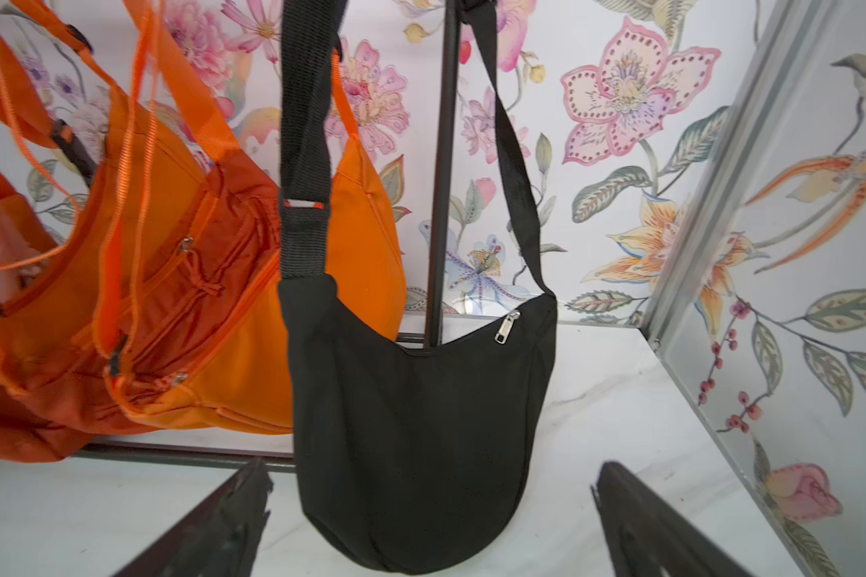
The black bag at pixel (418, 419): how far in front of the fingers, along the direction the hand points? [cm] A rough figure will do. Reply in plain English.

The forward offset of the black bag at pixel (418, 419) from the gripper's fingertips along the approach axis is 15 centimetres.

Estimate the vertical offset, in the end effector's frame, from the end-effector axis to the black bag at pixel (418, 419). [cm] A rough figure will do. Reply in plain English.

The gripper's vertical error to the black bag at pixel (418, 419), expressed in its own frame, is 13 centimetres down.

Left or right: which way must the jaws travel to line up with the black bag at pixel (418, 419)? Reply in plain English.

Relative to the gripper, the black bag at pixel (418, 419) is on the left.

